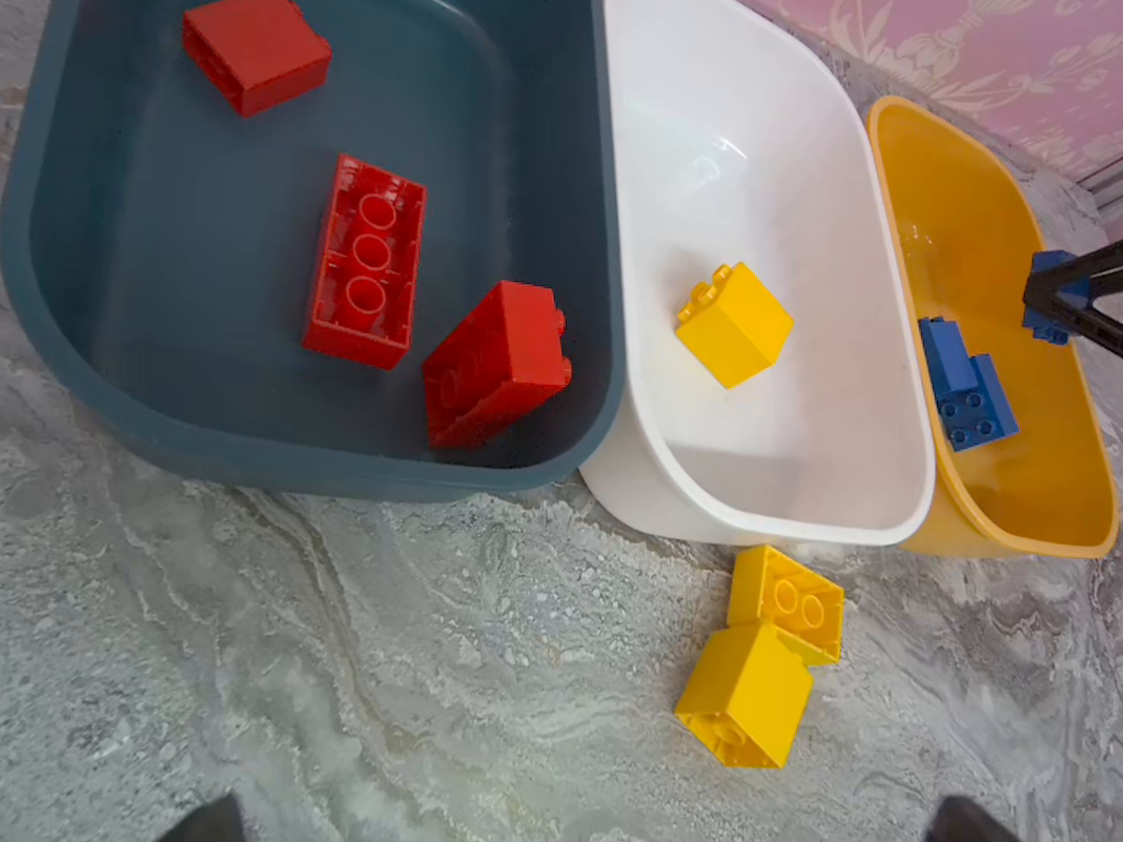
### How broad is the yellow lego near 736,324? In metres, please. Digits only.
0.043

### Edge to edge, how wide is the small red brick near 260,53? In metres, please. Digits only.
0.042

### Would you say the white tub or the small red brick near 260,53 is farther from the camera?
white tub

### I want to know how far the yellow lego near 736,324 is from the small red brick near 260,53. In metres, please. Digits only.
0.211

